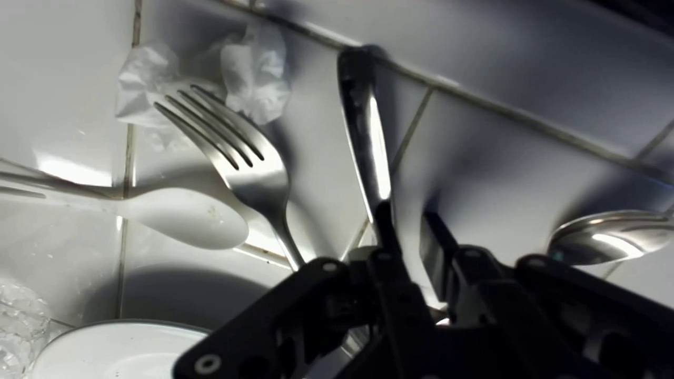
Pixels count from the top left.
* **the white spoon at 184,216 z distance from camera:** 0.178m
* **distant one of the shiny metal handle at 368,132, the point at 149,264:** the point at 149,264
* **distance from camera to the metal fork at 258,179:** 0.156m
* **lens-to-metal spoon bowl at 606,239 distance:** 0.148m
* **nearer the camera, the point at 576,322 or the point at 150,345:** the point at 576,322
